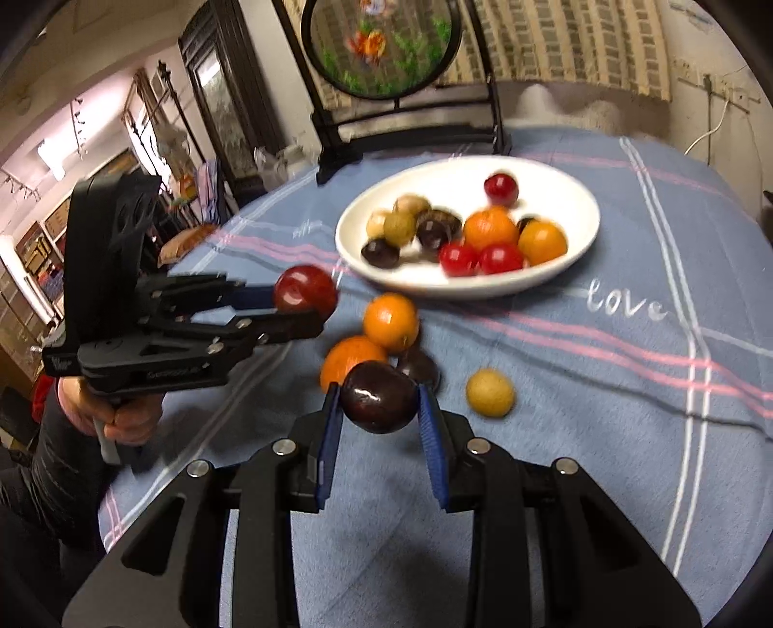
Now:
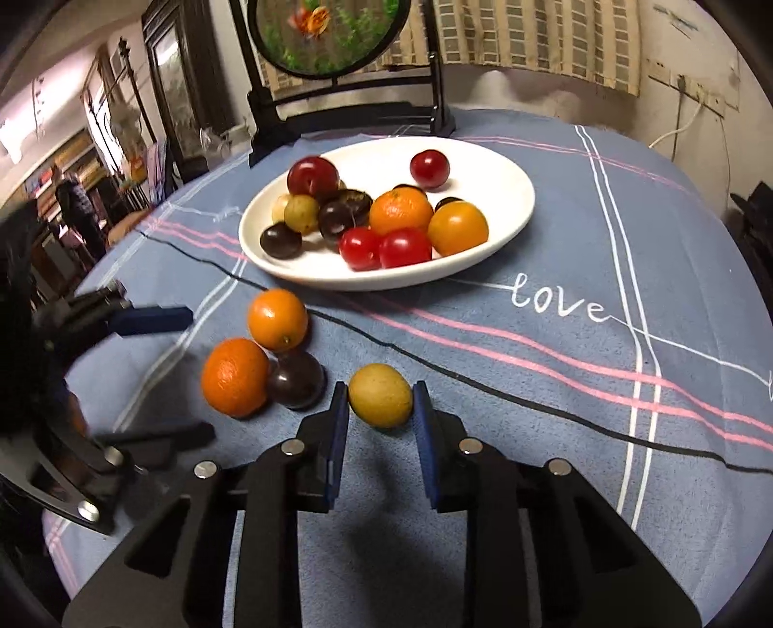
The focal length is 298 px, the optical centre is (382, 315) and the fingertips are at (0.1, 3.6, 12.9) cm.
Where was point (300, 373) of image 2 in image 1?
[421, 366]
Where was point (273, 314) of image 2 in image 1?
[391, 316]
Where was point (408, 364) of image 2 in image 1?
[511, 360]
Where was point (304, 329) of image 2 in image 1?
[416, 330]
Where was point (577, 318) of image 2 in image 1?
[642, 316]
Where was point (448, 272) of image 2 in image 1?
[539, 279]
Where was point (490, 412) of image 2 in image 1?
[580, 395]
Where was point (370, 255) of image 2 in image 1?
[468, 266]
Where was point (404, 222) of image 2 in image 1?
[497, 237]
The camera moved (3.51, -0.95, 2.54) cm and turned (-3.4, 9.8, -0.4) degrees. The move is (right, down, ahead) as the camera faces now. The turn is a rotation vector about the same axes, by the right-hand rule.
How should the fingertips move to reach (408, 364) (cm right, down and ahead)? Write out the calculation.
Match in image 1: (511, 360)
Lens distortion: too large to triangulate
Depth by eye ≈ 15.1 cm
Right of the camera = (x − centre x) × depth ÷ focal length = (408 − 382) × 15.1 ÷ 298 = 1.3 cm
Down from the camera = (y − centre y) × depth ÷ focal length = (364 − 315) × 15.1 ÷ 298 = 2.5 cm
Offset = (right, down, depth) − fingertips = (1.3, 2.5, 15.1) − (0.1, 3.6, 12.9) = (1.2, -1.1, 2.2) cm
Would closing now pinch that exact spot? no
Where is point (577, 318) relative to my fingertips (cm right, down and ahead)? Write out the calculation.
Match in image 1: (642, 316)
Lens distortion: significant, but it mostly cancels in the depth
With the camera's turn undone = (642, 316) rotated by (3.4, -9.8, 0.4) degrees = (564, 301)
Parallax in y = 301 − 318 = -17 px
Pixels from centre = 301 − 315 = -14 px
Depth = (focal length × move down − pixels from centre × move ahead) ÷ parallax = (298 × (-0.95) − (-14) × 2.54) ÷ (-17) = (-283.1 − (-35.56)) ÷ (-17) = -247.54 ÷ (-17) = 14.6 cm
Right of the camera ≈ 11.4 cm
Down from the camera ≈ 0.2 cm
Offset = (right, down, depth) − fingertips = (11.4, 0.2, 14.6) − (0.1, 3.6, 12.9) = (11.3, -3.4, 1.7) cm
Would closing now pinch that exact spot? no
